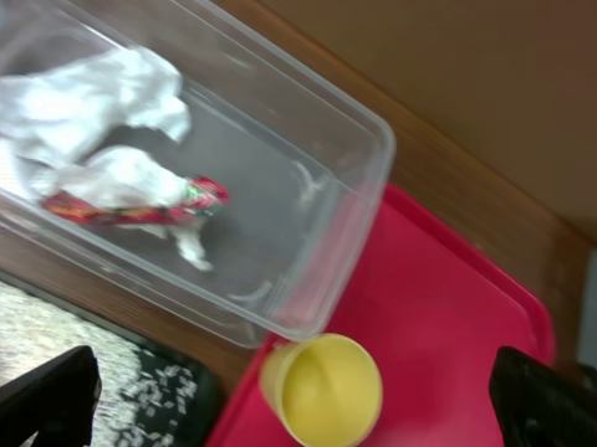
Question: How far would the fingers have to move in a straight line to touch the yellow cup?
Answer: 9.9 inches.

